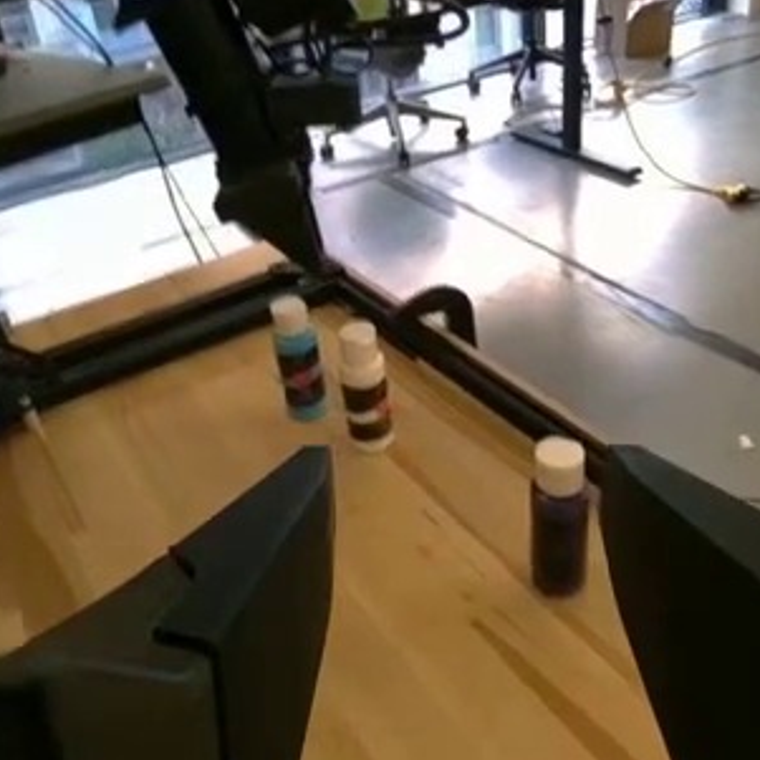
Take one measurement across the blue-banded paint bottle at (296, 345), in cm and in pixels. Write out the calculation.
Actual size: about 10.4 cm
Endpoints: (288, 295), (308, 420)
Size in pixels = sqrt((308 - 288)^2 + (420 - 295)^2) = 127 px
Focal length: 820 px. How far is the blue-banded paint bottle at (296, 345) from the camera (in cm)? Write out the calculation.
Distance from the camera = focal length * actual size / size in pixels = 820 * 10.4 / 127 = 67.1 cm
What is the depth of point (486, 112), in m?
4.019
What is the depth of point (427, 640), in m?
0.473
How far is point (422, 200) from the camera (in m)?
3.251
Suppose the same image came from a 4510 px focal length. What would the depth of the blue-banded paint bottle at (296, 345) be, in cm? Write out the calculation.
Distance from the camera = focal length * actual size / size in pixels = 4510 * 10.4 / 127 = 369.3 cm
